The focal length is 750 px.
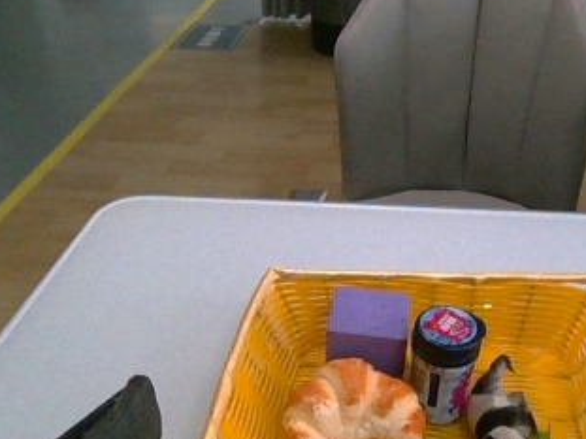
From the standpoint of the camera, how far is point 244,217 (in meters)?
0.87

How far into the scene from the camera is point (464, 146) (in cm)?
121.8

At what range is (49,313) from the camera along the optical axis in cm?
72.6

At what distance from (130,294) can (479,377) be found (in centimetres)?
35.6

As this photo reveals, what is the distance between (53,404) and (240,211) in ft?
1.08

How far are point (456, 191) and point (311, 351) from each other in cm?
70.9

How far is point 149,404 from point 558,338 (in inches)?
22.12

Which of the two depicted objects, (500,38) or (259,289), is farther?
(500,38)

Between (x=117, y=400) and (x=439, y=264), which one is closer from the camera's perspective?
(x=117, y=400)

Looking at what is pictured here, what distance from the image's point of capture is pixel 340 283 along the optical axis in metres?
0.62

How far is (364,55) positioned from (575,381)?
2.273 feet

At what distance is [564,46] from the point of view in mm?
1039

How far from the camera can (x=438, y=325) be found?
0.51 metres

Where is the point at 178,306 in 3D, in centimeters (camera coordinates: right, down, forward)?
(-10.6, 8.2, 72.0)

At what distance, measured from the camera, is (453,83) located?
3.828 ft

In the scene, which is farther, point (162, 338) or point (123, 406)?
point (162, 338)

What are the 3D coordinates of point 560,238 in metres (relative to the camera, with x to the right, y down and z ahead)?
(0.289, 0.020, 0.787)

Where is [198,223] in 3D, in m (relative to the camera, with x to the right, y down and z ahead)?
(-0.103, 0.005, 0.859)

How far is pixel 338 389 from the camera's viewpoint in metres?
0.52

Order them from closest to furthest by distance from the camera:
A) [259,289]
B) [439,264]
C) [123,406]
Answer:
[123,406] < [259,289] < [439,264]

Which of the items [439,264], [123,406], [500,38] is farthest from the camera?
[500,38]

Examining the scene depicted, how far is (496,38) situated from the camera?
3.634 ft

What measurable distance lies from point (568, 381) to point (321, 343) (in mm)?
203
